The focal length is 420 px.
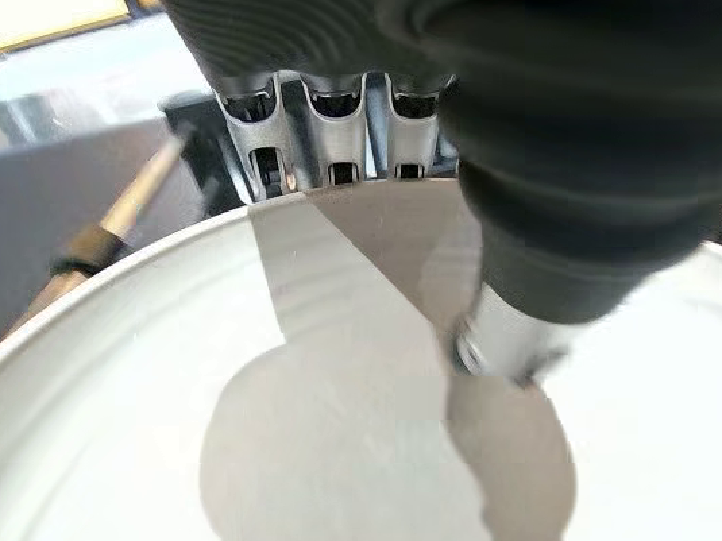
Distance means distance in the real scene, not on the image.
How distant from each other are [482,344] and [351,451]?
0.037m

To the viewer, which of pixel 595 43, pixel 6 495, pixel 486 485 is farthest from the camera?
pixel 486 485

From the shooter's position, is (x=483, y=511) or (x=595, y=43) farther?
(x=483, y=511)

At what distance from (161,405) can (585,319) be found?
3.19 inches

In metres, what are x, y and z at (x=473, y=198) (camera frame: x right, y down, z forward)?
(0.015, -0.010, 0.059)

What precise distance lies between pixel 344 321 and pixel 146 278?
4.6 centimetres

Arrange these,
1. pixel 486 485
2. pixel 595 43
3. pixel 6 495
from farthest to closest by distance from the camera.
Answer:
1. pixel 486 485
2. pixel 6 495
3. pixel 595 43

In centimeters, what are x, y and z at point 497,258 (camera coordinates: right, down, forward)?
(2.0, -0.2, 6.4)

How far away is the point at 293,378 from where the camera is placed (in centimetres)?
9.9

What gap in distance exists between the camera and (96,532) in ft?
0.221

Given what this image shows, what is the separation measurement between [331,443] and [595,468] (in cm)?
5.7

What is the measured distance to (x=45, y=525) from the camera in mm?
65

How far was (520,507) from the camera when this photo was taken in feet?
0.280

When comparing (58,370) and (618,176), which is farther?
(58,370)

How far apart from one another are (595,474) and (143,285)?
10.1 cm

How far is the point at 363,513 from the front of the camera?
0.082 meters

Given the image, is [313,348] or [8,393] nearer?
[8,393]

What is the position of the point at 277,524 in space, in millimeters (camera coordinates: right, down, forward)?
(-16, 47, 77)

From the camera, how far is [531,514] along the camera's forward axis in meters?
0.085

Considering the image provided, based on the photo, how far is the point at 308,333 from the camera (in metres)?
0.104

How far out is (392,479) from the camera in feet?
0.286

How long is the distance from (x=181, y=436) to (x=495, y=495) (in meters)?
0.067

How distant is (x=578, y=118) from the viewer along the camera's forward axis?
4.3 centimetres
